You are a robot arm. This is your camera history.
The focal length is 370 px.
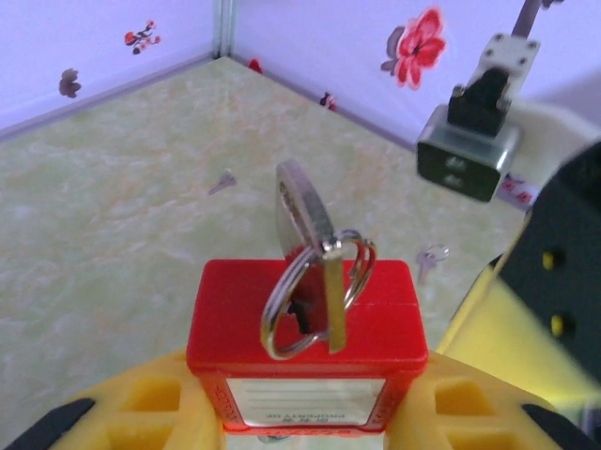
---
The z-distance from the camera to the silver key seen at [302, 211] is 5.8 centimetres.
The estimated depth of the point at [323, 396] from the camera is 6.9 centimetres.
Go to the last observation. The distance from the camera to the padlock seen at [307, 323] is 6.3 centimetres.
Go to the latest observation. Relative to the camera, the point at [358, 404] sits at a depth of 7.2 centimetres.
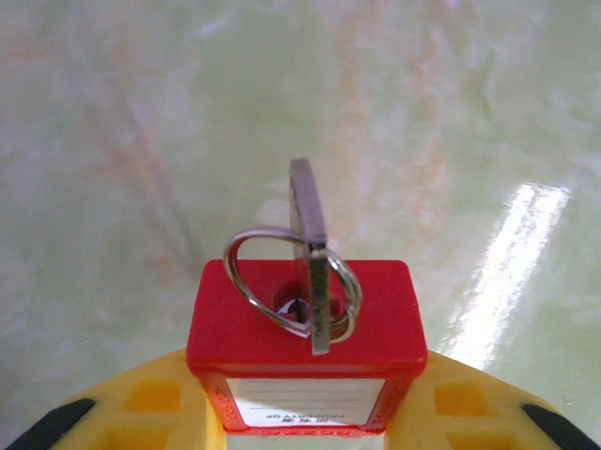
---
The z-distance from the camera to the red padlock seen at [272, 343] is 6.2 centimetres.
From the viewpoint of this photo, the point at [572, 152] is 15.9 centimetres away.
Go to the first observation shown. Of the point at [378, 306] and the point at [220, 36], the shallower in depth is the point at [378, 306].
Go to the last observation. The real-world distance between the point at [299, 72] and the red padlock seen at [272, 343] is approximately 13.4 centimetres.
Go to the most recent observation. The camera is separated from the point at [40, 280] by 16.7 centimetres.
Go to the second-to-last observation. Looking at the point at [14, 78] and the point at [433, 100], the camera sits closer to the point at [14, 78].
